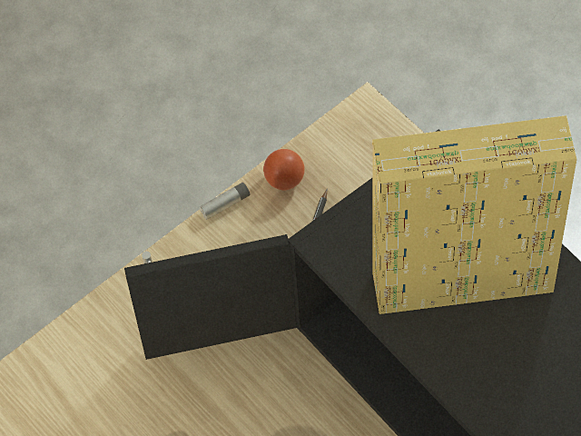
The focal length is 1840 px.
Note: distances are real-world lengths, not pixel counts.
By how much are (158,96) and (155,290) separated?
1.185 m

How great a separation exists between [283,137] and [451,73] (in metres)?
0.339

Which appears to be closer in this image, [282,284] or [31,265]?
[282,284]

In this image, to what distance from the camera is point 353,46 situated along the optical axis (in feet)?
11.303

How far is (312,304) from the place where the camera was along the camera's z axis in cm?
239.7

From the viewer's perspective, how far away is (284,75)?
11.213 feet

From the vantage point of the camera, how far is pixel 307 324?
7.948ft

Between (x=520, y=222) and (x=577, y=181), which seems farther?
(x=577, y=181)

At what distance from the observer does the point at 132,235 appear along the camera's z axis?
325.6 centimetres

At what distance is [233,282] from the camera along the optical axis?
2.292 m

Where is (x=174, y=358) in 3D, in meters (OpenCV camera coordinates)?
(-0.152, 0.184, 2.419)

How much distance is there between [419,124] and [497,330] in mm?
1222

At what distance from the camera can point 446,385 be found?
83.99 inches

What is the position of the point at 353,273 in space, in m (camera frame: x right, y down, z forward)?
(0.076, 0.067, 2.213)

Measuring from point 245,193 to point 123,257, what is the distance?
0.752 meters

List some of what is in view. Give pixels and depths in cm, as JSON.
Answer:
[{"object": "ball", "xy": [283, 169], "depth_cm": 249.9}, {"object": "battery", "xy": [224, 201], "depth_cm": 251.6}]

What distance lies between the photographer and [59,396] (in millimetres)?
2398
